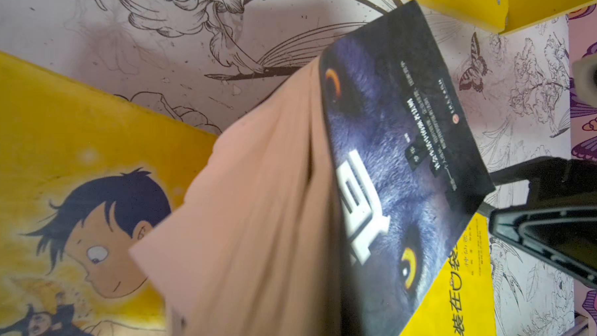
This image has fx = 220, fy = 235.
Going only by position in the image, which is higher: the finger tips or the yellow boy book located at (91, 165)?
the yellow boy book located at (91, 165)

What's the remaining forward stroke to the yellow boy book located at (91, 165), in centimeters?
1.8

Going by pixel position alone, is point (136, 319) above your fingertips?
no

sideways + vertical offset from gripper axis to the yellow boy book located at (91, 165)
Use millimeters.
79 to the left, 40 up

